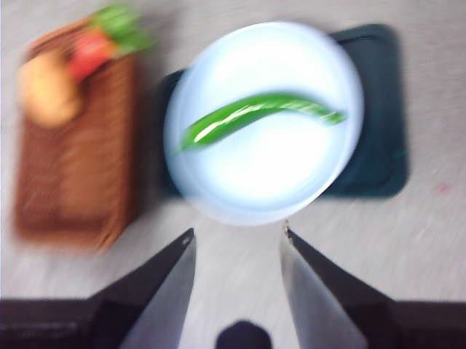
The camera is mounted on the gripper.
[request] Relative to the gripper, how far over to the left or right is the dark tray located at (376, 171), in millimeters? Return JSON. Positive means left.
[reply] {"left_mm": -121}
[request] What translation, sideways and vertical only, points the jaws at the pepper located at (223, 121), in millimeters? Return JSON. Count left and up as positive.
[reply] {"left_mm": 16, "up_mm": 1}
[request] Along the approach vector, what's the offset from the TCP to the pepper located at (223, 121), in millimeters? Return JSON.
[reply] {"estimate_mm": 223}
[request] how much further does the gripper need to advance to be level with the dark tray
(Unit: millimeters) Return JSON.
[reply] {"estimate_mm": 168}
